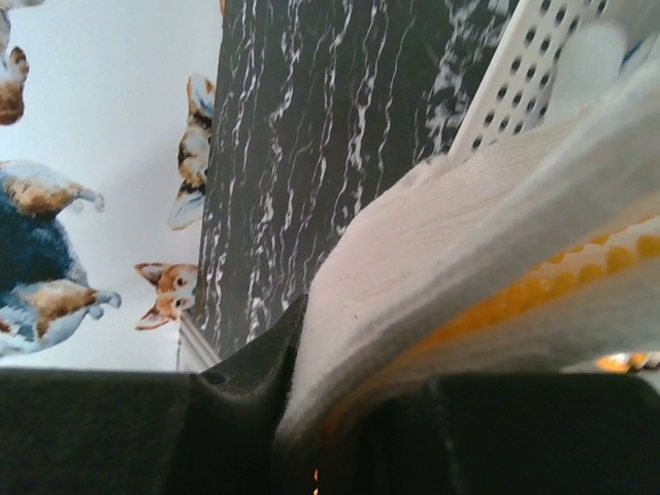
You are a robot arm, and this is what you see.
Question: Guess how far pixel [477, 278] is from the lens. Use millimeters. Roughly is fine. Leave out the unit.
Answer: 65

Question: Which lies at a shorter distance from the camera: pixel [447, 312] or pixel [275, 337]?
Answer: pixel [447, 312]

Question: How far off is pixel [482, 409] from whoever took this picture? Use millimeters. Roughly is fine. Leave out the unit.
Answer: 31

Question: Camera distance of pixel [451, 340]? Use millimeters. Roughly is fine. Leave out the unit.
Answer: 70

